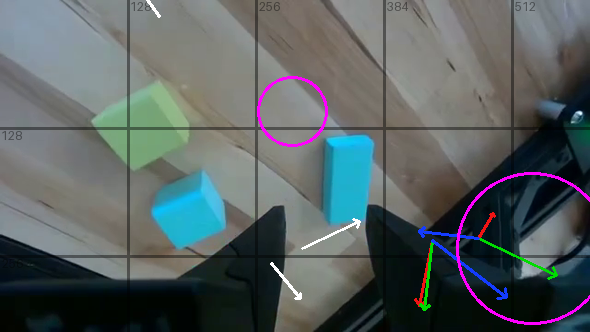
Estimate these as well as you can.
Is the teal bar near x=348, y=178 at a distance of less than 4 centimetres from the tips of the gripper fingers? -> No
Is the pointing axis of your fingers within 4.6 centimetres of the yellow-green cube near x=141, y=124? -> No
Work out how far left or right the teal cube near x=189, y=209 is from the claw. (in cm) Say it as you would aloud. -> Left: seven centimetres
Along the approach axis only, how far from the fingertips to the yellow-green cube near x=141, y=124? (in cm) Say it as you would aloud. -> Four centimetres
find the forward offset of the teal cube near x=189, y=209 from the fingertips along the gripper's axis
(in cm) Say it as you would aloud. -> Five centimetres
